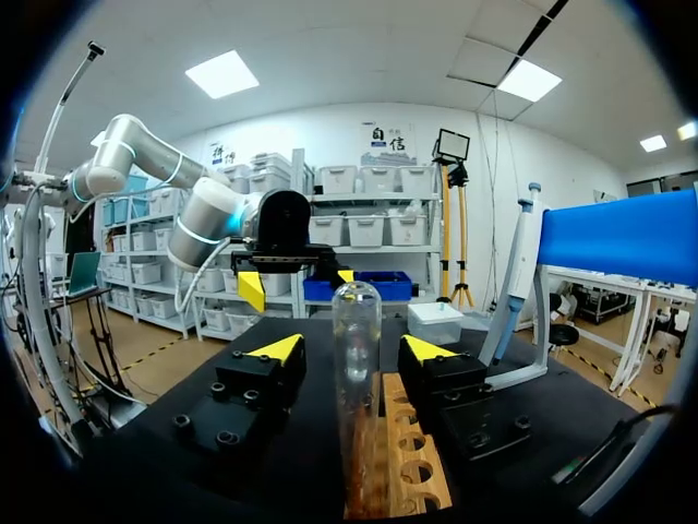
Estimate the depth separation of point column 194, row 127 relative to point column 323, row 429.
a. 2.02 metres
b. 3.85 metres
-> a
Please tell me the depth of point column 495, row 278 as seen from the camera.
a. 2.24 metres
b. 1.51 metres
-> a
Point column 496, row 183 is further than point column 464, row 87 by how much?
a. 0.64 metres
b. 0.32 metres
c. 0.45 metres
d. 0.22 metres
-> c
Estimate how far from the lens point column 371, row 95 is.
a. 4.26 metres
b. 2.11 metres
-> b
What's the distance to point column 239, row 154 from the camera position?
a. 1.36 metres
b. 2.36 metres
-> b
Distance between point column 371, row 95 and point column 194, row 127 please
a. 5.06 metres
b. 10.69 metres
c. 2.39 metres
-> c
